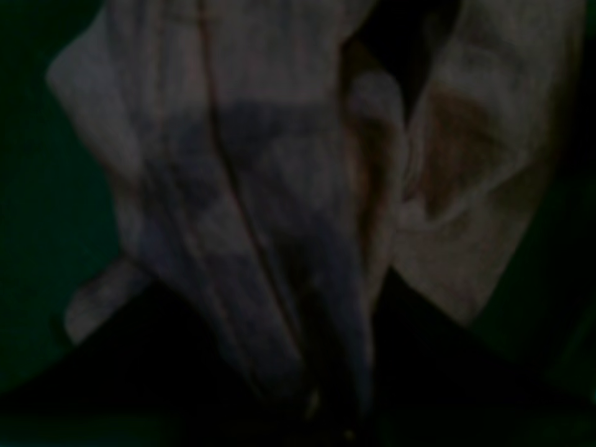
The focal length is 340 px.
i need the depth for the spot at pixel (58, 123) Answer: Looks like 0.113 meters.
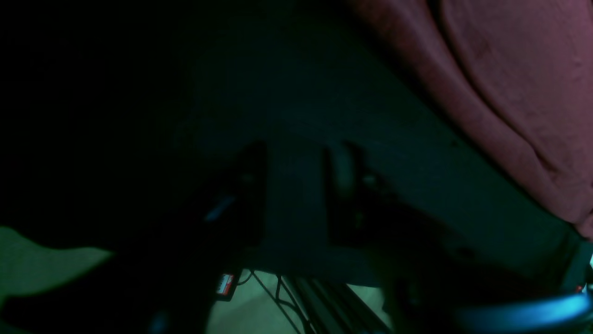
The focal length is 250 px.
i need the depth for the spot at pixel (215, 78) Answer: Looks like 0.152 meters.
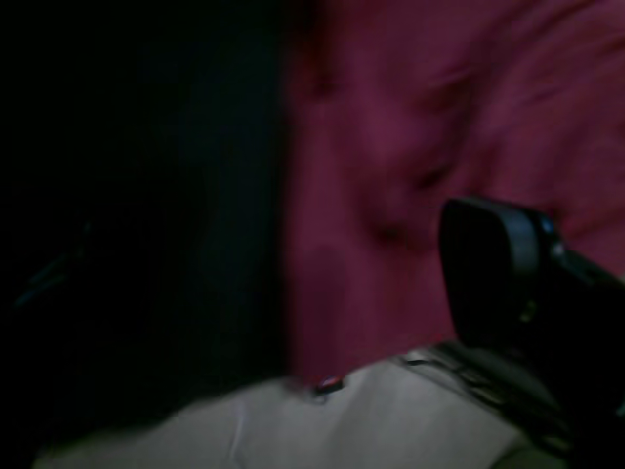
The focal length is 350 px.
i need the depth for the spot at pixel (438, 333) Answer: Looks like 0.192 meters.
